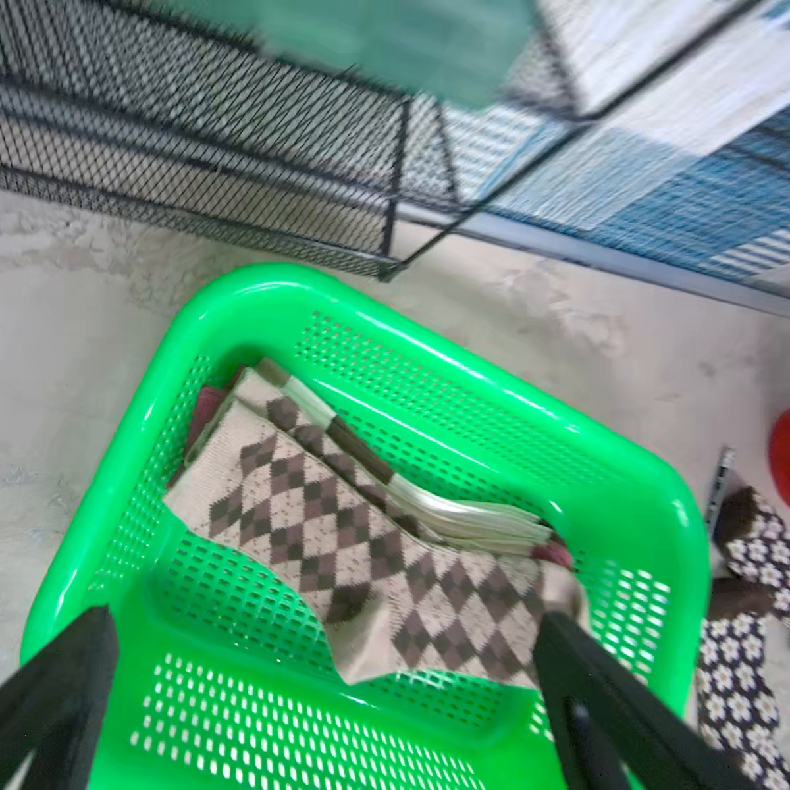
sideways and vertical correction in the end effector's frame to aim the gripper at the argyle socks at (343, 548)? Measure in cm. In gripper coordinates, pointing the fingers straight at the argyle socks at (343, 548) calls for a shift of 0.3 centimetres to the right and 13.3 centimetres down.
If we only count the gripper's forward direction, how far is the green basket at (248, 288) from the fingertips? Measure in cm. 17.1 centimetres from the fingertips.
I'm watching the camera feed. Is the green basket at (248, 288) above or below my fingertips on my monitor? In the photo, the green basket at (248, 288) is above the fingertips.
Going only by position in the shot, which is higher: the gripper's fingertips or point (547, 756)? The gripper's fingertips are higher in the shot.
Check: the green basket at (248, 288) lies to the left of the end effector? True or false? true
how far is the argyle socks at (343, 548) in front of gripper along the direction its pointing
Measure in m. Still 0.151 metres.
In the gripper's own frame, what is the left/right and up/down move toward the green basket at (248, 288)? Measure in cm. It's 4.9 centimetres to the left and 2.4 centimetres up in the gripper's frame.
